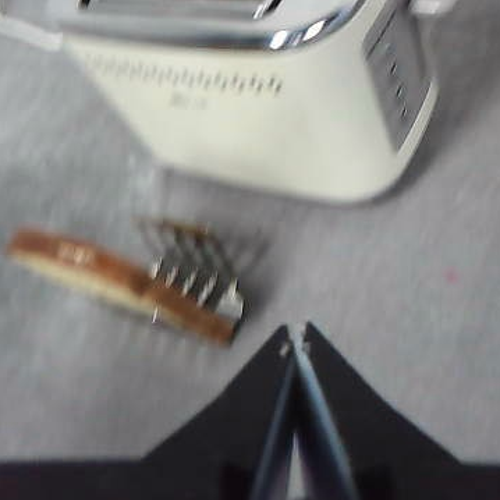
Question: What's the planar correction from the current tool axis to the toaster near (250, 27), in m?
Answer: Move 0.028 m left and 0.044 m up.

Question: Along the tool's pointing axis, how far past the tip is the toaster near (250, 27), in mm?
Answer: 280 mm.

